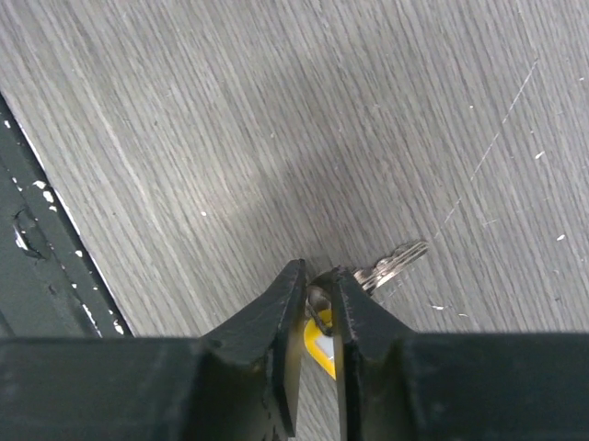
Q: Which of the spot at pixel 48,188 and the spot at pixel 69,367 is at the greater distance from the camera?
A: spot at pixel 48,188
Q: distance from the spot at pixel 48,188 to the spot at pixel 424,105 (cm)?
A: 14.3
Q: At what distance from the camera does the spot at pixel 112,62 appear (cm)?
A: 14.7
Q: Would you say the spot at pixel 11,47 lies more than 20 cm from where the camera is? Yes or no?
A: No
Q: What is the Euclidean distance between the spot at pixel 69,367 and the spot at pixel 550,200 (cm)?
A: 16.7
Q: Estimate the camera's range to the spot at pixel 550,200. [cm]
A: 14.9
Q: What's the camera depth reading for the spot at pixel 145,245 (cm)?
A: 15.6
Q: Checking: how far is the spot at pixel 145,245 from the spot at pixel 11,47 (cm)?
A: 8.3
